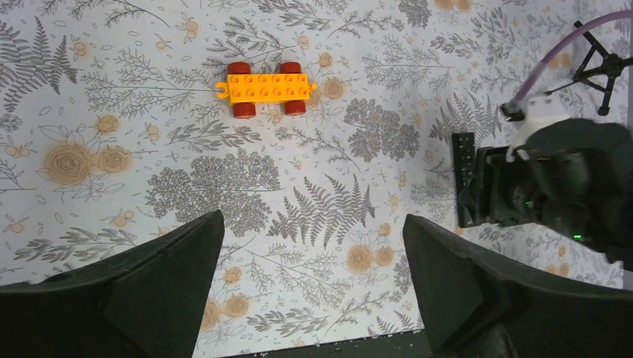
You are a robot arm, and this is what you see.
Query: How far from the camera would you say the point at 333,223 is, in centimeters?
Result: approx. 43.7cm
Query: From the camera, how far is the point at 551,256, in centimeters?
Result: approx. 59.5cm
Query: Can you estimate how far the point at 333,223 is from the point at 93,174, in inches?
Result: approx. 11.2in
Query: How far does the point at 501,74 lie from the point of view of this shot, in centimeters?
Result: approx. 54.8cm
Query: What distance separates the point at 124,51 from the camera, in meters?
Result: approx. 0.348m
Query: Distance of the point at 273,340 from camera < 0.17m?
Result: no
